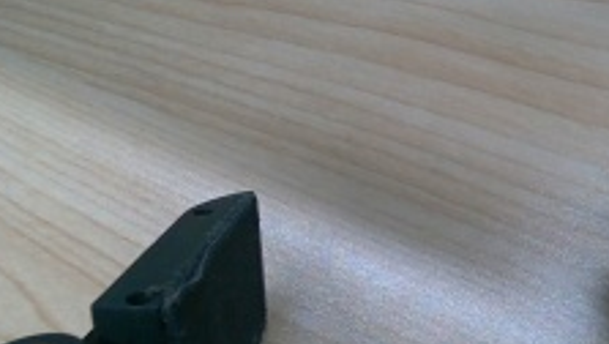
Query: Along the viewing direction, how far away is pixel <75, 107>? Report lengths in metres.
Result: 0.138 metres
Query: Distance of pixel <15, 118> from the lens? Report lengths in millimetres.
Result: 139 millimetres
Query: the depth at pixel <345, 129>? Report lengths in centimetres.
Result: 12.5 centimetres
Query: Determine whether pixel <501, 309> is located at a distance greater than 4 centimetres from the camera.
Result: yes
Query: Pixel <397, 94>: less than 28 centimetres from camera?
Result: yes
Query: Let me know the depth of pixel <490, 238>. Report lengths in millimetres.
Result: 107 millimetres
